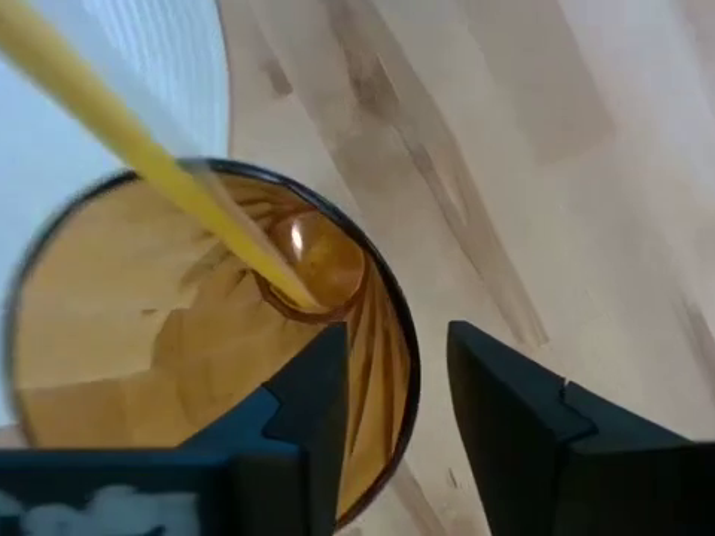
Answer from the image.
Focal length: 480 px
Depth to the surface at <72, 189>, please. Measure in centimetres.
25.5
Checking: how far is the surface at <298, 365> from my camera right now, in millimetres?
83
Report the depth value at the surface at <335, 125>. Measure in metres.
0.242
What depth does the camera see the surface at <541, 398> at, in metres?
0.071
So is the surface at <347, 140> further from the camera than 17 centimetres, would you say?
yes
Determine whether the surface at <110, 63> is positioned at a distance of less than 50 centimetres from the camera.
yes
